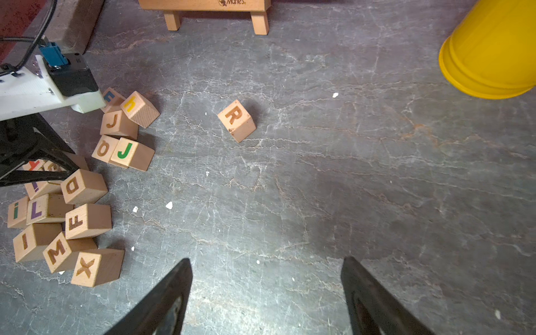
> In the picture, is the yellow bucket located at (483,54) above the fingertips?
yes
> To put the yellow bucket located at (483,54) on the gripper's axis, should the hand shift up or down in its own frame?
up
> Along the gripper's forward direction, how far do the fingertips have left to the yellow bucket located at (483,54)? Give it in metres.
0.135 metres
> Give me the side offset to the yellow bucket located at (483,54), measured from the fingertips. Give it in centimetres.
right 19.9 centimetres
